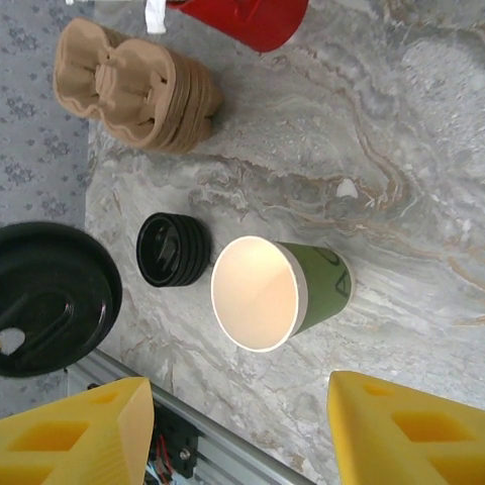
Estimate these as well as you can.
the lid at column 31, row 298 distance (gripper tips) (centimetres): 14.2
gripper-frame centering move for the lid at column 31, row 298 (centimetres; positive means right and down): -10.0, 3.5
